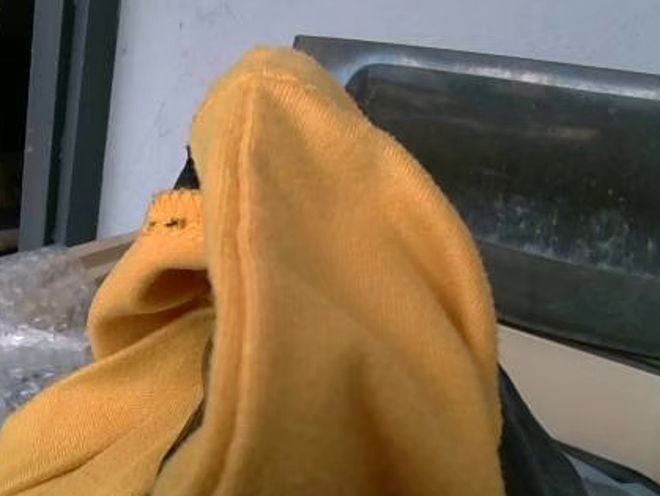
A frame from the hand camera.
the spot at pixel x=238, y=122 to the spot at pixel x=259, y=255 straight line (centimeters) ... 1.6
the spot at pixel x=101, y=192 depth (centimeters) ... 79.8
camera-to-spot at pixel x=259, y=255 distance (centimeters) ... 6.2
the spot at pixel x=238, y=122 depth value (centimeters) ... 6.9
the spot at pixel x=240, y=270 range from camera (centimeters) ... 6.1
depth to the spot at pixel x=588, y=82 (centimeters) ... 44.0
